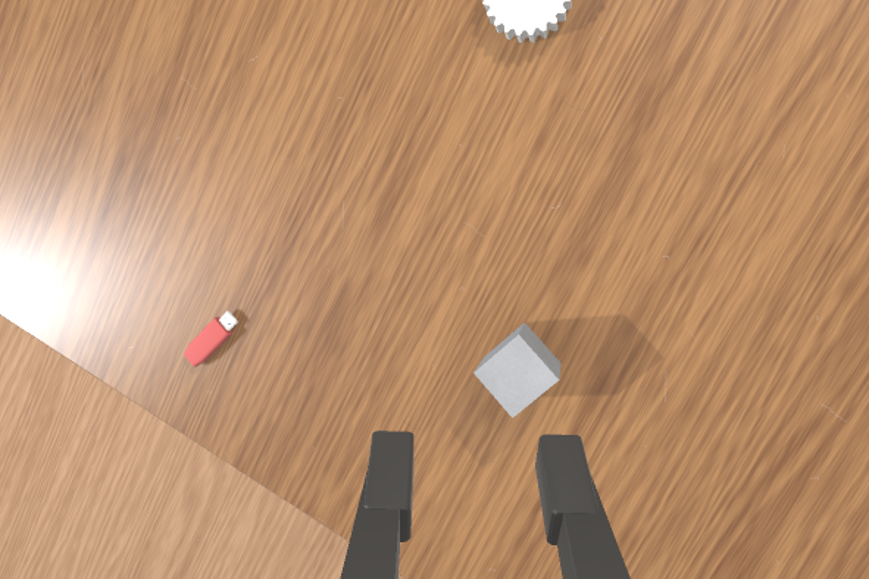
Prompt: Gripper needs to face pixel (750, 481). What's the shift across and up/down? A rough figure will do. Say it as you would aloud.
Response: Right: thirteen centimetres and down: twelve centimetres

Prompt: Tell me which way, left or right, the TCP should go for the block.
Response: Right

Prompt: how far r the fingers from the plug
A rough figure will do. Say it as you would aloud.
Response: Twenty-two centimetres

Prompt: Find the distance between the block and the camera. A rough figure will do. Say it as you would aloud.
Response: Twenty-five centimetres

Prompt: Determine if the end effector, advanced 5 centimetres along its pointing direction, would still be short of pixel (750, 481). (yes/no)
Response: Yes

